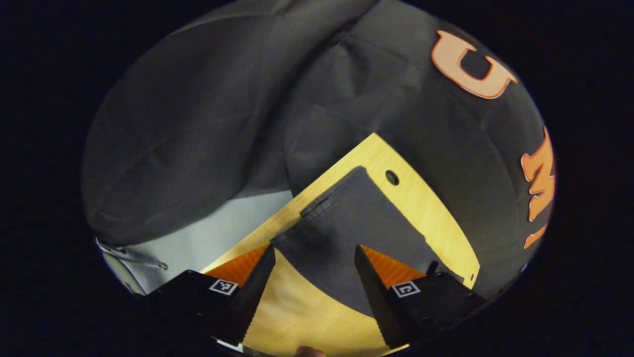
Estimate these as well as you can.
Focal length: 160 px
the spot at (216, 286) z distance from camera: 61 mm
the spot at (359, 295) depth: 222 mm
proximity winner the spot at (193, 137) vs the spot at (304, 135): The spot at (193, 137)
the spot at (189, 163) depth (from camera): 429 mm
the spot at (194, 162) z-depth: 447 mm
d(the spot at (216, 286), the spot at (359, 295)): 278 mm
